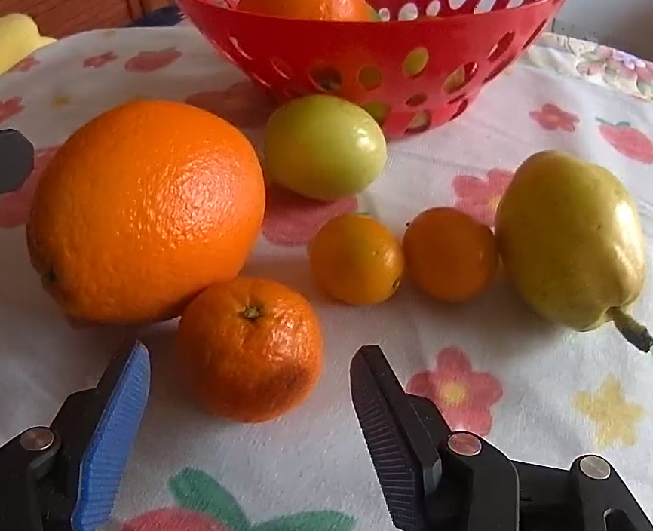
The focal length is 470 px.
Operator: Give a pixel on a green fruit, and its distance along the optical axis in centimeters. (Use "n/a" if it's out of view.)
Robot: [326, 146], 19.0 centimetres
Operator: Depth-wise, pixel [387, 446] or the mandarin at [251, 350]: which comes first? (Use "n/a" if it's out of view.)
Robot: Pixel [387, 446].
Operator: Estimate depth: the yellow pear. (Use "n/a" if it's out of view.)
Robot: 14.3 centimetres.
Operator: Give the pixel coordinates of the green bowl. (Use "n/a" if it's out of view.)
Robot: n/a
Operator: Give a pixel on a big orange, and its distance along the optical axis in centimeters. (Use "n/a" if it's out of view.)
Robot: [149, 210], 12.4 centimetres
